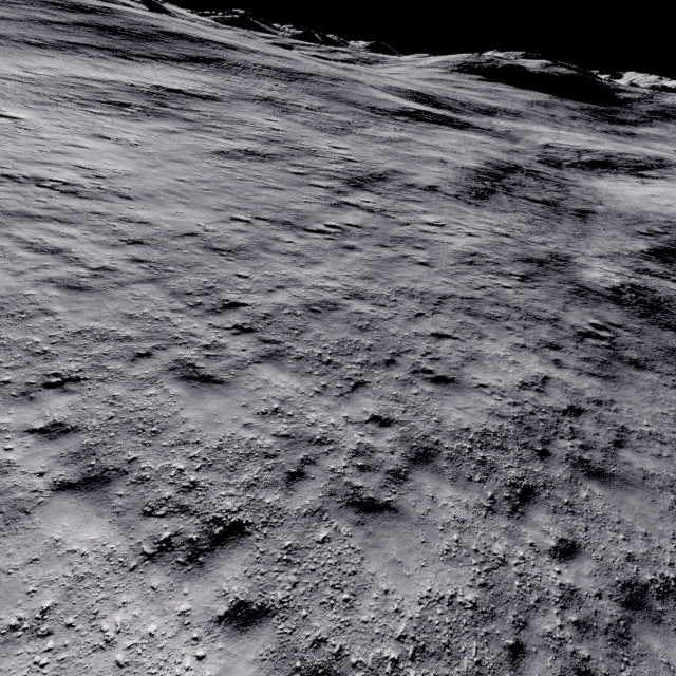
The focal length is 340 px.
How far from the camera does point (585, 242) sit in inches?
816

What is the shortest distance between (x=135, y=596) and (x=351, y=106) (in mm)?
48936

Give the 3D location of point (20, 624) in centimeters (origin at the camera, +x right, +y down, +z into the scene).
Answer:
(-359, 324, 382)

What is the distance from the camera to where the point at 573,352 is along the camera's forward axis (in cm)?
1134

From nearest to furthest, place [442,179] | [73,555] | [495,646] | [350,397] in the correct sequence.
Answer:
[73,555] < [495,646] < [350,397] < [442,179]

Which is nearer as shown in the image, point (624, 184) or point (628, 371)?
point (628, 371)

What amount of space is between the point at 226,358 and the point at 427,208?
1607cm

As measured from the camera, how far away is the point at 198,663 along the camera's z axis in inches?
158

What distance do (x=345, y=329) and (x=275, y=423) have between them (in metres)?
3.78

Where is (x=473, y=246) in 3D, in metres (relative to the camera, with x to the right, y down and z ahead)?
(6.61, -4.45, 16.47)

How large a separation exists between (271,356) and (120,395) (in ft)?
10.3

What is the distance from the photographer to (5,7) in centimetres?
4788

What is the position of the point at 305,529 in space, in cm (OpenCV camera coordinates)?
(-52, 309, 545)

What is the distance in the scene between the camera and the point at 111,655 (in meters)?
3.85

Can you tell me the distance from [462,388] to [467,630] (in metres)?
5.10

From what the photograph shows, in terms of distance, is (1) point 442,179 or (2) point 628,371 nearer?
(2) point 628,371

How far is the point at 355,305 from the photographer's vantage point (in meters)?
10.6

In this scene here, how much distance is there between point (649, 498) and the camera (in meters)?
7.59

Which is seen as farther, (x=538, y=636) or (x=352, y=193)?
(x=352, y=193)

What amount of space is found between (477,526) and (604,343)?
974 cm

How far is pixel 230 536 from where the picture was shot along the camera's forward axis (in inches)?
201

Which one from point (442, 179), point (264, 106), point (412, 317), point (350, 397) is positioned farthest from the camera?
point (264, 106)

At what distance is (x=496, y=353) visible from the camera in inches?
410
